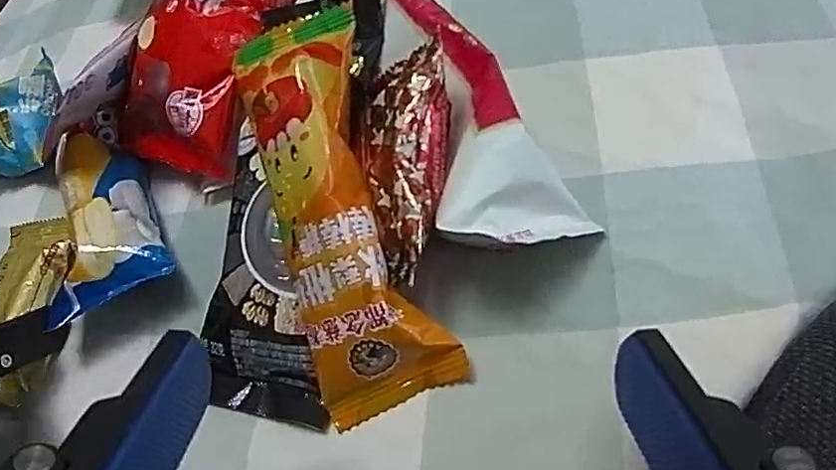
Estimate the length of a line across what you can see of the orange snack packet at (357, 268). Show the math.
Physical size ≈ 11.9 cm
Opposite edges: (276, 27), (402, 400)
Apparent size = sqrt((402 - 276)^2 + (400 - 27)^2) = 394 px
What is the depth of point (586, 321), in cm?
16.6
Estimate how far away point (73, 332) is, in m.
0.219
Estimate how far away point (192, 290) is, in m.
0.214
